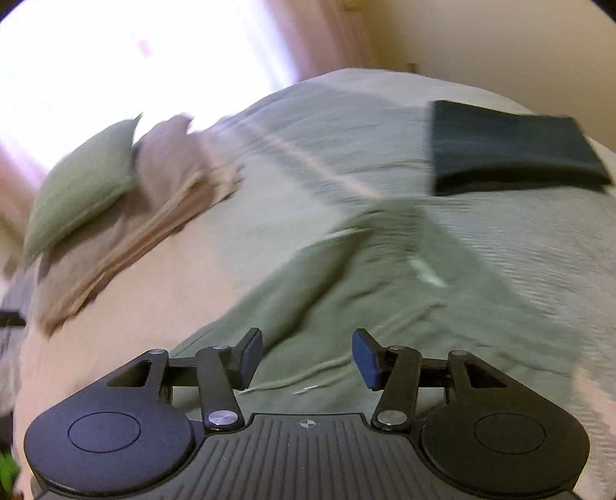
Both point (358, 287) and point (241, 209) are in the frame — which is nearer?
point (358, 287)

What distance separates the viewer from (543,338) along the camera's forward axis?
226 millimetres

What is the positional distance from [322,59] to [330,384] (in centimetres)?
184.3

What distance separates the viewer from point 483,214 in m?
0.370

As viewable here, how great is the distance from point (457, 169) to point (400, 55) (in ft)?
5.541

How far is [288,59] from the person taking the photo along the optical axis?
142.7cm

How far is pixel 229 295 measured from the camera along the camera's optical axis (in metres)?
0.455

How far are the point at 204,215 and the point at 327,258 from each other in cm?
39.9

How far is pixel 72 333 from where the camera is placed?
0.583m

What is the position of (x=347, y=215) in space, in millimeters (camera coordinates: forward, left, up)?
(474, -76, 82)

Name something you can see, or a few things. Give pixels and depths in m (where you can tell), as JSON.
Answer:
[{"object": "dark folded garment", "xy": [512, 148], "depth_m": 0.365}, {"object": "grey-green blanket", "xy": [347, 127], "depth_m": 0.680}, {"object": "green pillow", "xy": [81, 181], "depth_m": 0.535}, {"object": "drawstring", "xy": [293, 379], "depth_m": 0.306}, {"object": "tan pillow", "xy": [162, 185], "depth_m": 0.605}, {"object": "bright window", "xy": [116, 58]}]

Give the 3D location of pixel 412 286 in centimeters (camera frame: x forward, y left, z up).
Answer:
(32.9, -13.2, -2.6)

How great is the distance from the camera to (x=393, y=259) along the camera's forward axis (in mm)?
361

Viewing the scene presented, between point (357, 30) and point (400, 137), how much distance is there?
1.468 m

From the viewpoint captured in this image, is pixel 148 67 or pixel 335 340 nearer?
pixel 335 340

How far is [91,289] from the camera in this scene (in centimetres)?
59.9

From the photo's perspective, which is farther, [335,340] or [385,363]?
[335,340]

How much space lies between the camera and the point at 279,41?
1329mm
